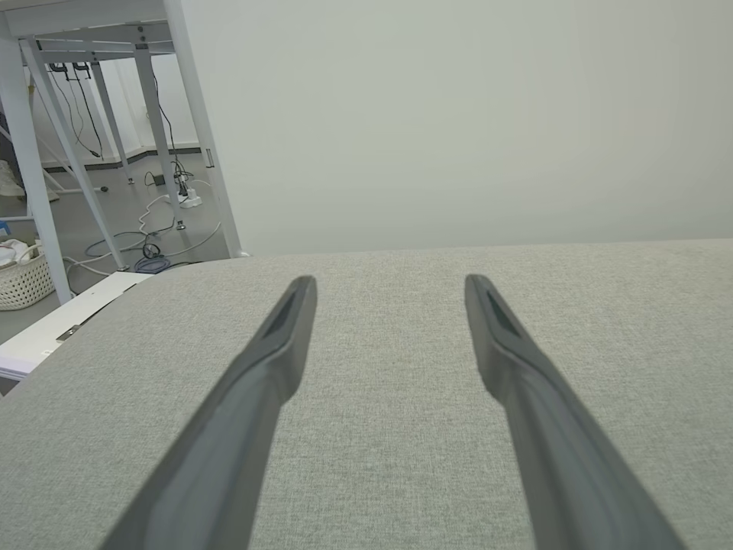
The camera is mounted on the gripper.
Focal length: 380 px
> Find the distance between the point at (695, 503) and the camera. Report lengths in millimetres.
193 millimetres.
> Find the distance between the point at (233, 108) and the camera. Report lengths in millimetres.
639 millimetres.
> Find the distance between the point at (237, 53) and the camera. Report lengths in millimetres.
592 millimetres.
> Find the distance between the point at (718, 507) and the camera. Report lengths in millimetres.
190 millimetres.
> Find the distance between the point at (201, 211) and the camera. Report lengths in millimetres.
1829 millimetres.
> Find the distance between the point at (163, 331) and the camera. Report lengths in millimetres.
372 millimetres.
